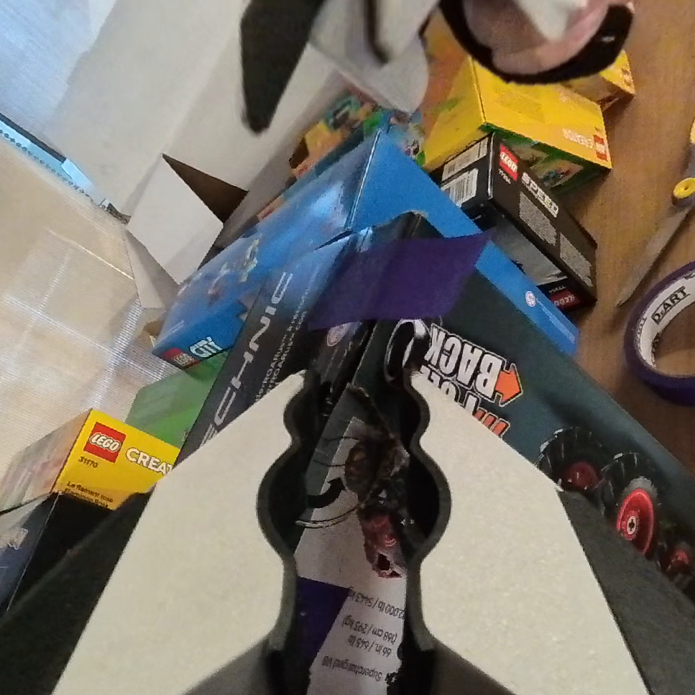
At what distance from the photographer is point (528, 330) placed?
7.33 inches

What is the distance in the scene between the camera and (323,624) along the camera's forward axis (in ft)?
0.444

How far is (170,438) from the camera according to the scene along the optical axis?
44.3cm

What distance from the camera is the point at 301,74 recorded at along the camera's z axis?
1.993 feet

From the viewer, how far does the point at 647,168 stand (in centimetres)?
49.3

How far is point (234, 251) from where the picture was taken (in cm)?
44.7

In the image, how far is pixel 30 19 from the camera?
30.63 inches
